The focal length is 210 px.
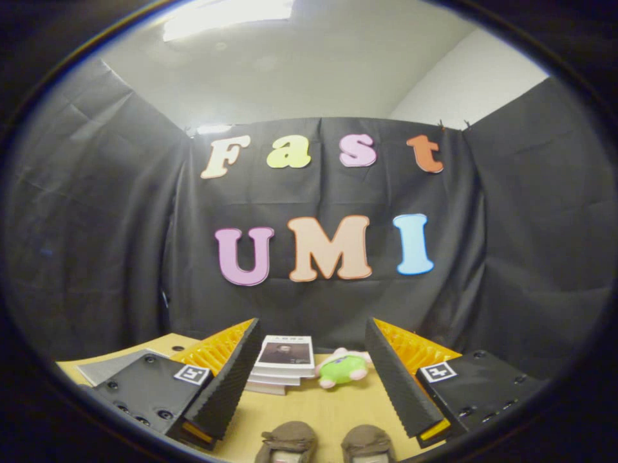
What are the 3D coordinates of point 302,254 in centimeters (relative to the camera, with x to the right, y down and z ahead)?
(-2.8, 11.9, 93.0)

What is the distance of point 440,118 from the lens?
3.305ft

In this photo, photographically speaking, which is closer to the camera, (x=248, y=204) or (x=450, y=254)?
(x=450, y=254)

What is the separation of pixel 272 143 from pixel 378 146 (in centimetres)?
59.7

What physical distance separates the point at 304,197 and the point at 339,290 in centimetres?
52.2

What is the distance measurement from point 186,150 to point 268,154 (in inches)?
24.60

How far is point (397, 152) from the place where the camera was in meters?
1.010

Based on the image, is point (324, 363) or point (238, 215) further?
point (238, 215)

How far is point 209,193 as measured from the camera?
3.491ft

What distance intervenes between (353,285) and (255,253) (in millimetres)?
473

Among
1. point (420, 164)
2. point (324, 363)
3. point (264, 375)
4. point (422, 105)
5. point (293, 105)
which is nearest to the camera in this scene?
point (264, 375)

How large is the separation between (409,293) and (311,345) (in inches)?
20.33

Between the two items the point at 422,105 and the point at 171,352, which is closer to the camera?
the point at 171,352

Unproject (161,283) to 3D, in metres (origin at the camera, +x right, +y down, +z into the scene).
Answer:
(-0.793, 0.304, 0.895)

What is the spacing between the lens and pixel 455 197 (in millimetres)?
901

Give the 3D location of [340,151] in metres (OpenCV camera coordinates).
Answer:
(0.165, -0.493, 1.048)

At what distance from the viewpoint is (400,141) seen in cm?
102.7

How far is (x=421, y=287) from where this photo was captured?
821 millimetres

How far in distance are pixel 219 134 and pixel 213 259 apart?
0.939m

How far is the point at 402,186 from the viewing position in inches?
37.82

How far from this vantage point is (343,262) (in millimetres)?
903

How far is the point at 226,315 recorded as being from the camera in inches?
34.80

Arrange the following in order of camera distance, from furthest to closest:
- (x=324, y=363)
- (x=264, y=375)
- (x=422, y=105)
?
(x=422, y=105)
(x=324, y=363)
(x=264, y=375)
